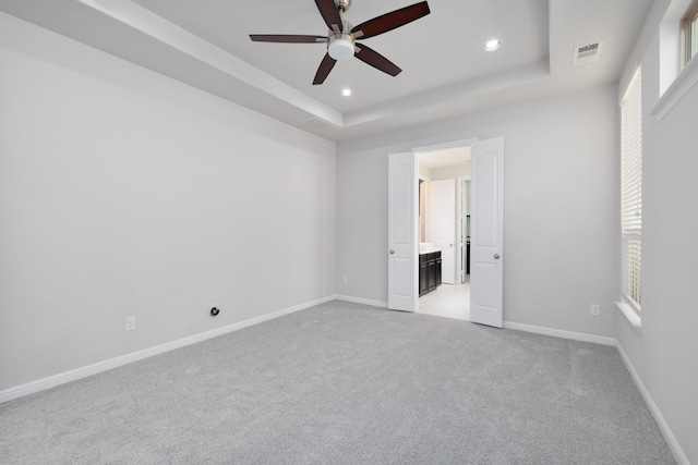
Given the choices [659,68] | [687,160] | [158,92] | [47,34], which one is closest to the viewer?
[687,160]

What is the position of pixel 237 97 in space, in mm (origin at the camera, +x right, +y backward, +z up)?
(-1328, -3760, 1607)

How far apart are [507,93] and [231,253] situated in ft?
12.4

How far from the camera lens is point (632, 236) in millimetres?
2887

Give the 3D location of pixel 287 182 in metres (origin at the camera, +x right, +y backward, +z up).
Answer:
(-0.92, -4.70, 0.75)

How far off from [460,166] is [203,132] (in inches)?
212

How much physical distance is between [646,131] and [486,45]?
1529 millimetres

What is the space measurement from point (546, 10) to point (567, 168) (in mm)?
1733

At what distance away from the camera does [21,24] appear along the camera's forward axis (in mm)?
2381

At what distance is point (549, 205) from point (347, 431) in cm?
332

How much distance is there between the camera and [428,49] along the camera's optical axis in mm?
3105

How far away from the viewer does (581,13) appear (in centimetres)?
230

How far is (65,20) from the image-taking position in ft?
7.80

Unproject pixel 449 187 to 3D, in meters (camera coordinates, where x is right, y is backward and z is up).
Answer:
(2.29, -7.18, 1.02)

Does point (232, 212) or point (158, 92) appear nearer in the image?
point (158, 92)

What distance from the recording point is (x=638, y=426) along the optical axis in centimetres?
196

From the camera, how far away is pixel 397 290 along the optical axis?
484cm

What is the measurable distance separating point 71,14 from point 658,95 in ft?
13.4

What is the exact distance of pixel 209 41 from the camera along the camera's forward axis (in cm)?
300

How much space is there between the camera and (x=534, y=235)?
380 centimetres

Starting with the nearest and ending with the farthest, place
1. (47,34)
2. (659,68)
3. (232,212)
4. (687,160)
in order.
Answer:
1. (687,160)
2. (659,68)
3. (47,34)
4. (232,212)

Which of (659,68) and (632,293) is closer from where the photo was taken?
(659,68)

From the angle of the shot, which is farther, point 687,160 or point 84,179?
point 84,179
